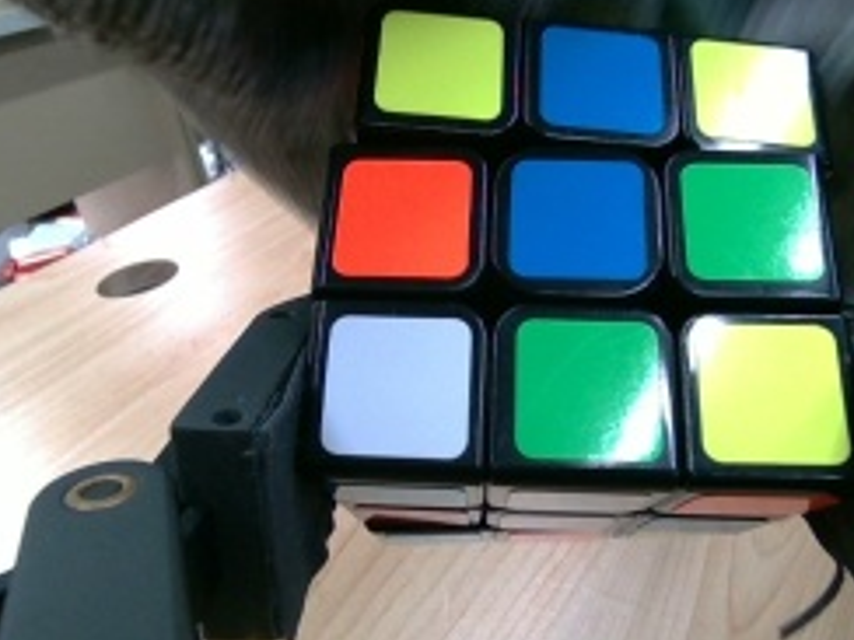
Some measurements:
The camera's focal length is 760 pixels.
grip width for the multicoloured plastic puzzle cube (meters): 0.061
